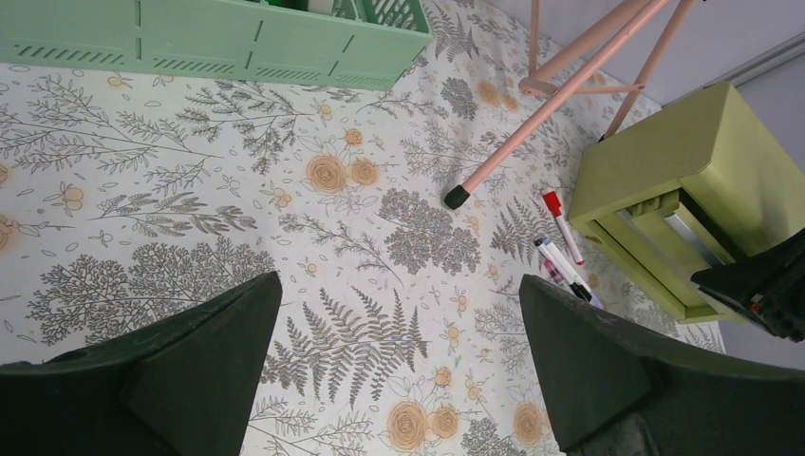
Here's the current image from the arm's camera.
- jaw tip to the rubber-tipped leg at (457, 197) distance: 30.4 centimeters
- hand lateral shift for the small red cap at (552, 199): 19.9 centimeters to the right
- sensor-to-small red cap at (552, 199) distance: 54.5 centimeters
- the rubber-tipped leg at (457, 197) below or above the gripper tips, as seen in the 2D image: above
